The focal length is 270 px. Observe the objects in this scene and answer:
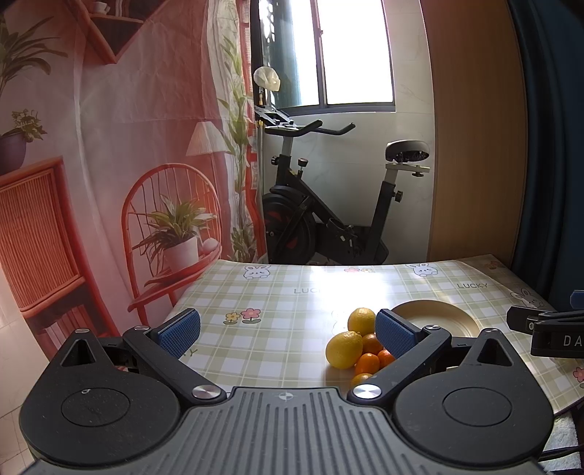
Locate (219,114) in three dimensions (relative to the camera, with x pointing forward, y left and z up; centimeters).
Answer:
(92.0, 24.9, 49.6)

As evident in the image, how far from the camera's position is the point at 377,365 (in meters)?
0.36

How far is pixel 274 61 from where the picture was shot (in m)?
1.61

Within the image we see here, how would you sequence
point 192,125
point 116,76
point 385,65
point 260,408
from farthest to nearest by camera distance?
point 385,65, point 192,125, point 116,76, point 260,408

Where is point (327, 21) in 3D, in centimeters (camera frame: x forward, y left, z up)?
(129.8, -26.9, 145.7)

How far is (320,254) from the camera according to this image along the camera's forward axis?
149.4 centimetres

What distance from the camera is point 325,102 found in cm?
152.7

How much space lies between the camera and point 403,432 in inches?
1.74

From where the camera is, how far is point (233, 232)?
1144 millimetres

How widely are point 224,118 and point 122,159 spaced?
0.49m

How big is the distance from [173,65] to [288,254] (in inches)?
44.67

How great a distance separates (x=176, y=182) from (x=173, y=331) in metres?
0.75

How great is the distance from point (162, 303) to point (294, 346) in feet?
1.60

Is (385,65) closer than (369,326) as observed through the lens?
No

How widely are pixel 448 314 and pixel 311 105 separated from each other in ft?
5.08

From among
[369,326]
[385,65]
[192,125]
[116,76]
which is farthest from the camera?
[385,65]

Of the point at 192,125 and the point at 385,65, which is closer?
the point at 192,125

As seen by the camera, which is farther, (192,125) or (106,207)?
(192,125)

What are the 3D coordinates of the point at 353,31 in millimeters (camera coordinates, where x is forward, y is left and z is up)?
(1262, -418, 1329)

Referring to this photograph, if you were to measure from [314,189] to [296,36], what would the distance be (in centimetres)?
109.6

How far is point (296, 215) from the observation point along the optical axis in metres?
1.42

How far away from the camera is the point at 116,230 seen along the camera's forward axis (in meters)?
0.60

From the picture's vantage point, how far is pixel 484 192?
650mm
